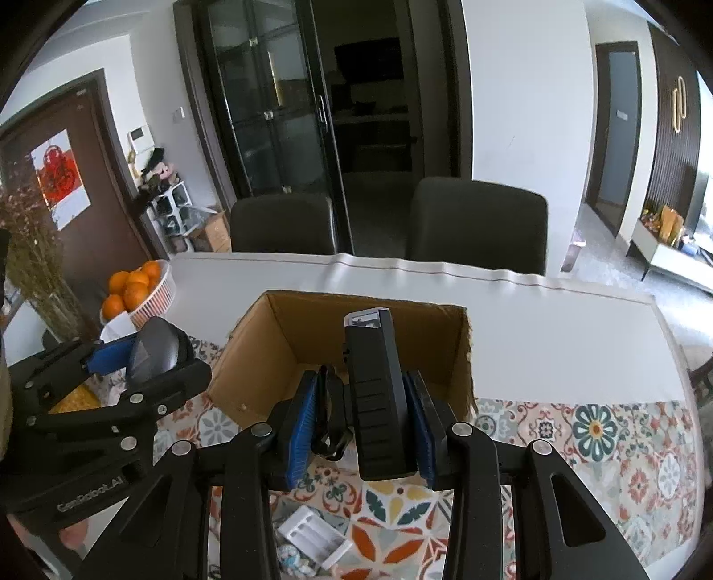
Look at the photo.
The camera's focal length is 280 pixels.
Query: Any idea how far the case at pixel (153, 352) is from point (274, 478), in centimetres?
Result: My estimate is 10.3 centimetres.
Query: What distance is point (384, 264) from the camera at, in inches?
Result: Maybe 22.7 inches.
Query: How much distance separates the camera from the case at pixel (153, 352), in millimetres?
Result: It's about 114 millimetres away.
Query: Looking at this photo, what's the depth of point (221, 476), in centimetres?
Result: I'd estimate 6.3 centimetres.
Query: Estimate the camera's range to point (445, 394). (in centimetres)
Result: Roughly 32.0 centimetres.
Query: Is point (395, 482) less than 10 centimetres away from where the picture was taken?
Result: No.
